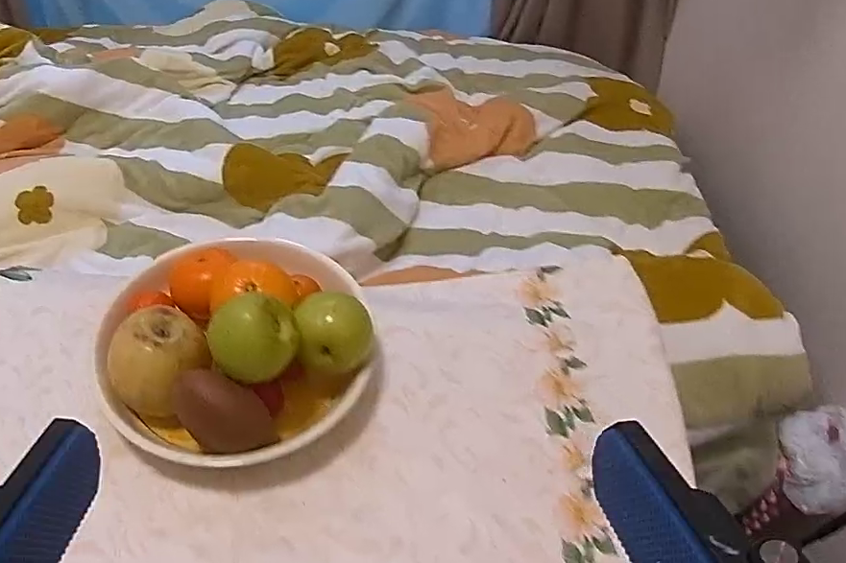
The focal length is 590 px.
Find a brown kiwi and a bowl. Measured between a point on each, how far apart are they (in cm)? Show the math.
Brown kiwi: pixel (221, 412), depth ≈ 32.7 cm
Bowl: pixel (130, 421), depth ≈ 35.6 cm
Difference in the image plane ≈ 7.0 cm
Depth difference = 35.6 - 32.7 = 2.9 cm
Total distance = sqrt(difference in the image plane^2 + depth difference^2) = sqrt(7.0^2 + 2.9^2) = 7.6 cm
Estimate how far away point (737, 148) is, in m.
0.94
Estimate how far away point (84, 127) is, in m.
0.96
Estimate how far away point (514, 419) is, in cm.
38.3
